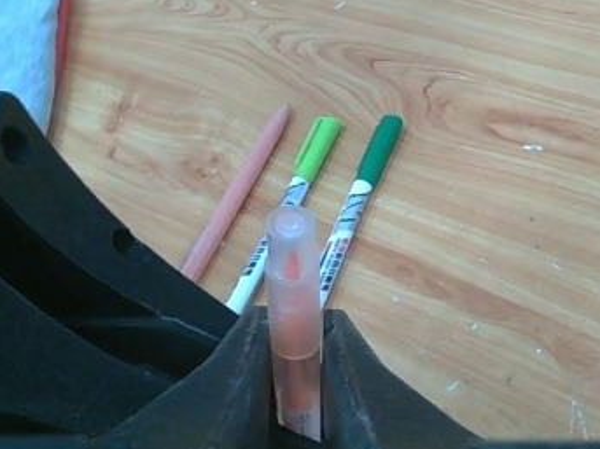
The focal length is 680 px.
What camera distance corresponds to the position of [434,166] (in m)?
0.353

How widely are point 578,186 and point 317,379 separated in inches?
9.08

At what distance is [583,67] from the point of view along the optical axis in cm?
35.2

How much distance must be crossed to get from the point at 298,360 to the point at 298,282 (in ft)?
0.069

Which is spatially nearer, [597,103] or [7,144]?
[7,144]

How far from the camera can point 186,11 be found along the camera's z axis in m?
0.483

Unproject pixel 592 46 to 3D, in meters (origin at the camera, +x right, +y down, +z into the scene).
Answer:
(0.153, -0.094, 0.356)

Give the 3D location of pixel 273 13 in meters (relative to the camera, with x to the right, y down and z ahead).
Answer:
(-0.017, -0.140, 0.451)

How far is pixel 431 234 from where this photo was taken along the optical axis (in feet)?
1.099

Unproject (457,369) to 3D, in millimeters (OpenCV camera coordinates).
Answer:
(69, 64, 299)

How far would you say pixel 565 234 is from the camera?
312 mm

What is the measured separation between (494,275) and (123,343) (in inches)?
8.28

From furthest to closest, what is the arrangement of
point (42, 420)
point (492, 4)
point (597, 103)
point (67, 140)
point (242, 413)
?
point (67, 140) > point (492, 4) > point (597, 103) > point (42, 420) > point (242, 413)

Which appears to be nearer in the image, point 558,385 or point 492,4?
point 558,385

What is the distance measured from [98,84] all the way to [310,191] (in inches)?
7.75

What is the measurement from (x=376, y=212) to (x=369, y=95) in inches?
3.07

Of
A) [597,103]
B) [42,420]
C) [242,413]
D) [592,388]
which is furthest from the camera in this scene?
[597,103]

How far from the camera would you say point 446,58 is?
385 millimetres

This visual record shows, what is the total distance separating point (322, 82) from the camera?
1.334 feet

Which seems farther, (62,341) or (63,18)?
(63,18)

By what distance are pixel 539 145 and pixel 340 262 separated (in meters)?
0.115

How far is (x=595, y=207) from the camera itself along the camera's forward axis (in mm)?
313

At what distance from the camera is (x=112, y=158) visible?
1.429ft
